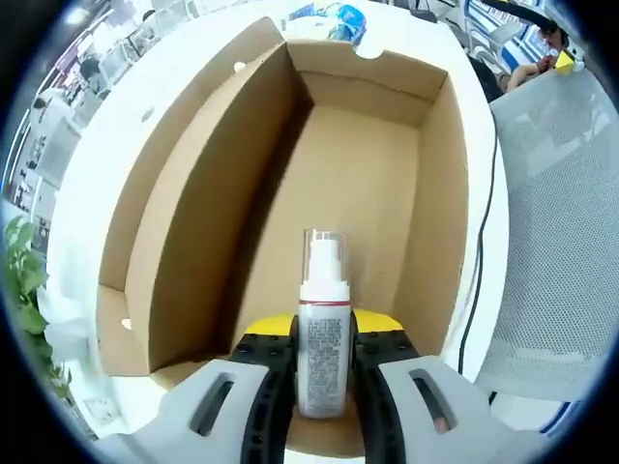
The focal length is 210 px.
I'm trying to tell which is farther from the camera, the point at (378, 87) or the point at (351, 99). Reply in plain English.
The point at (351, 99) is the farther one.

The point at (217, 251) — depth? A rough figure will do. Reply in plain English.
14 cm or so.

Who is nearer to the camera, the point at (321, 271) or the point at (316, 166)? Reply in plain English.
the point at (321, 271)

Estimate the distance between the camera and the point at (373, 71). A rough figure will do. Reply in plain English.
Maybe 14 cm.

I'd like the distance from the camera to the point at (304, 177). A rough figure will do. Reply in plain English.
It's about 19 cm away.

